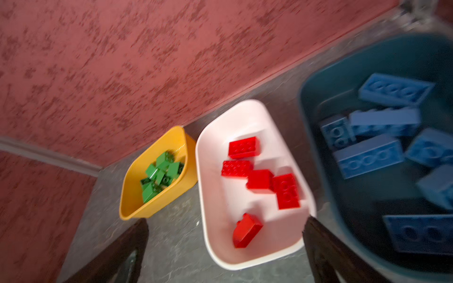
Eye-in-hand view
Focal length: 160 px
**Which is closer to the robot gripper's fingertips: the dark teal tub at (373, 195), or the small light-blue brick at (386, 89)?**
dark teal tub

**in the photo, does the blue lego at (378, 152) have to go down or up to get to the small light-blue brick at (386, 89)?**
up

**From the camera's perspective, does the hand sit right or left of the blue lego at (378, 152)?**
left

